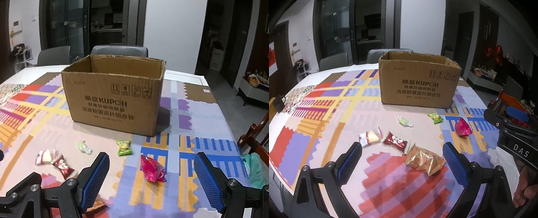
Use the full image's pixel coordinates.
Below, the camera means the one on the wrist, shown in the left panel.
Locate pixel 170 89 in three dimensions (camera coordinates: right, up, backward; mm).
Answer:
(141, 78, -538)

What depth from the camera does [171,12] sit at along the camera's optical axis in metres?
1.101

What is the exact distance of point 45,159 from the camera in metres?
0.258

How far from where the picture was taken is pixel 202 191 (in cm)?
20.8

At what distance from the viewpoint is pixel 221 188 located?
0.061m

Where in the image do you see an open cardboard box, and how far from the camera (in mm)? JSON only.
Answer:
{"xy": [116, 98], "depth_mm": 286}

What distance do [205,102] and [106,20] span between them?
3900 mm

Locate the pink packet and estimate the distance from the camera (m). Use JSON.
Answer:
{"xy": [151, 170], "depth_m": 0.217}

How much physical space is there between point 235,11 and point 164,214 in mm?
3722

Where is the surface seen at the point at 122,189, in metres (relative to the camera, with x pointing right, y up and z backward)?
(-0.025, -0.146, -0.225)

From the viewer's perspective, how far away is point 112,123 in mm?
334

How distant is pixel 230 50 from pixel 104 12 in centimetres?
340.0

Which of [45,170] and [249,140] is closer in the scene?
[45,170]

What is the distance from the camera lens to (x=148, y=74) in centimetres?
38.9

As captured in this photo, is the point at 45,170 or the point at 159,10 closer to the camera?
the point at 45,170

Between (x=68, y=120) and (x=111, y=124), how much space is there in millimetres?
145

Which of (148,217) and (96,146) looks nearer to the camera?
(148,217)

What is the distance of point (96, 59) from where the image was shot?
40.1cm

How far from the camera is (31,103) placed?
1.518ft
